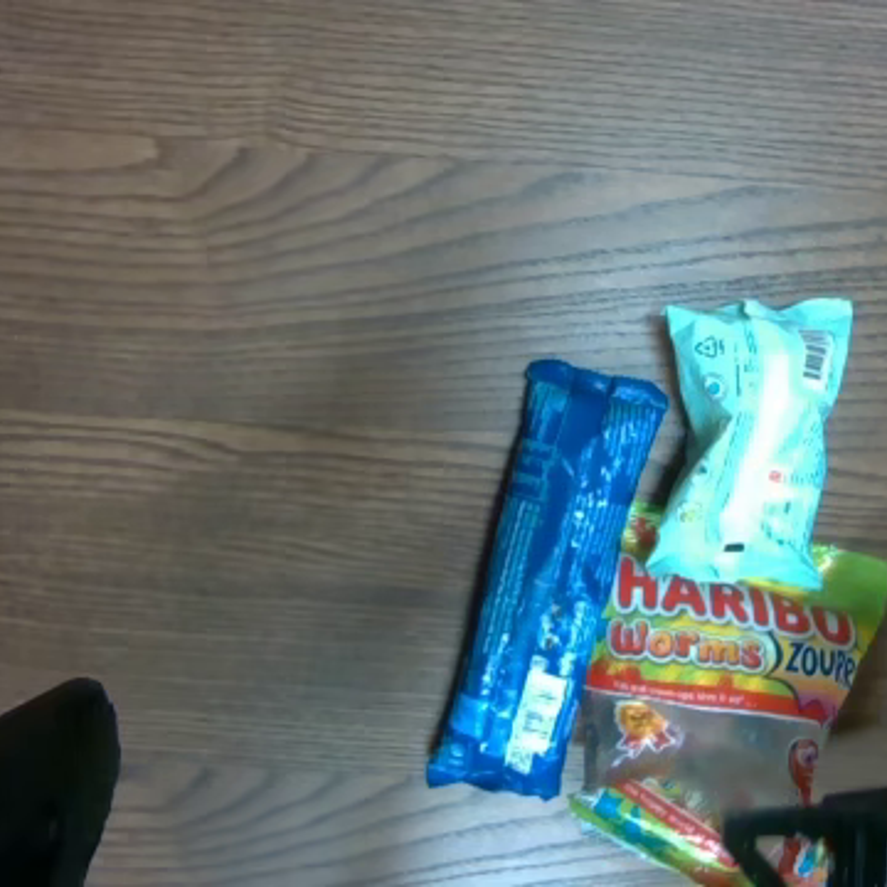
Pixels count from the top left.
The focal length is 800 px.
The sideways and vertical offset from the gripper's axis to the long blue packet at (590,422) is 27 mm right and 70 mm down.
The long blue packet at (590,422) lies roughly 252 mm from the fingertips.
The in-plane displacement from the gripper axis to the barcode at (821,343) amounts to 125 mm right and 38 mm down.
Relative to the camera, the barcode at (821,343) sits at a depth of 339 mm.
